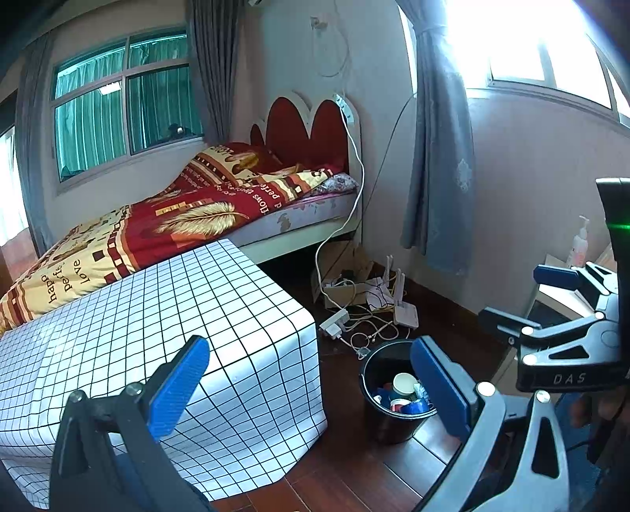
| the spot at pixel (178, 271) z-depth | 62.5 centimetres |
| farther from camera (the spot at pixel (309, 227) vs the spot at pixel (249, 78)) | The spot at pixel (249, 78) |
| closer to viewer the spot at pixel (306, 402) vs the spot at pixel (216, 240) | The spot at pixel (306, 402) |
| spatial distance the spot at pixel (249, 78) to the spot at pixel (427, 374) | 253.3 centimetres |
| nearer of the spot at pixel (427, 374) and the spot at pixel (452, 300) | The spot at pixel (427, 374) |
